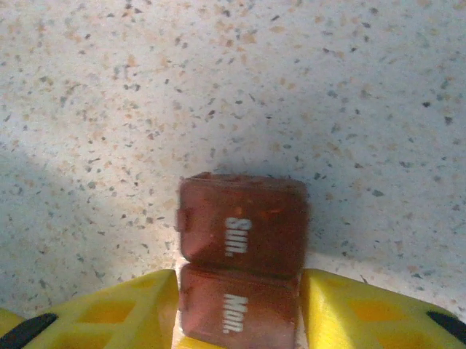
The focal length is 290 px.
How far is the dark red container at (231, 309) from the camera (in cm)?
9.3
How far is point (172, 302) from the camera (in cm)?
8.8
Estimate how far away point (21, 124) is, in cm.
12.1
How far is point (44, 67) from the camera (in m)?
0.114
